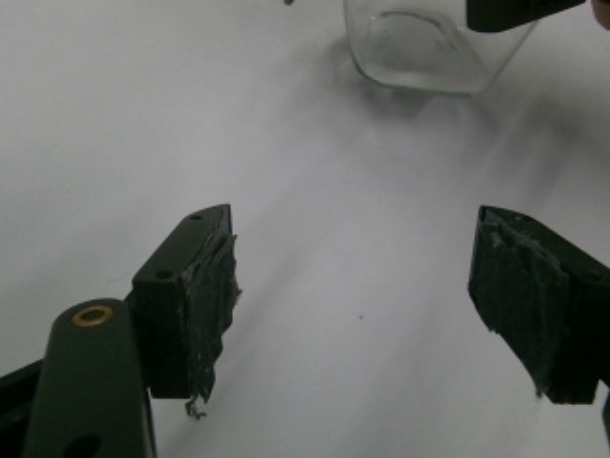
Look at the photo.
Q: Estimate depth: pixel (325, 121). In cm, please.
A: 20.1cm
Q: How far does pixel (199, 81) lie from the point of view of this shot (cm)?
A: 18.9cm
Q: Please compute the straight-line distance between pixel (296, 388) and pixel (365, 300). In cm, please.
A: 4.4cm
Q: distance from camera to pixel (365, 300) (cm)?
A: 16.5cm
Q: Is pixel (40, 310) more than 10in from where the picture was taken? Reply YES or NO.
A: NO
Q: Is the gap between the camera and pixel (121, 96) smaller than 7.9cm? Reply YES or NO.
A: NO
